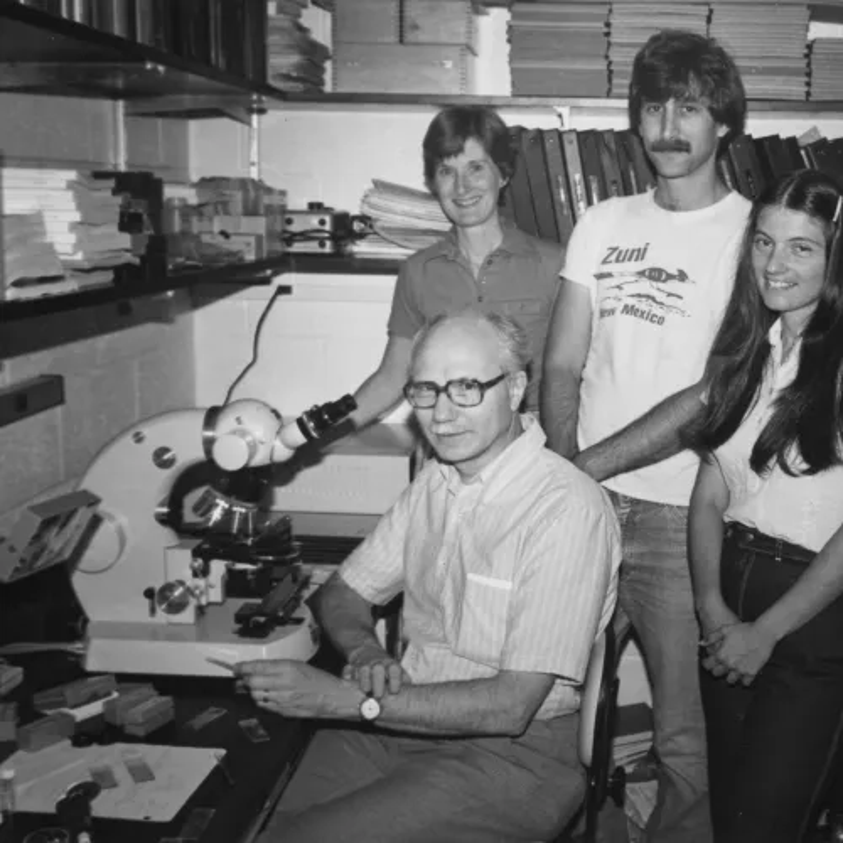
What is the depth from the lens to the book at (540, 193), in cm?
302.3
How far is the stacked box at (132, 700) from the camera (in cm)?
187.3
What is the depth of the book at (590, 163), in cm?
302.5
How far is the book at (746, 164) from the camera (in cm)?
299.2
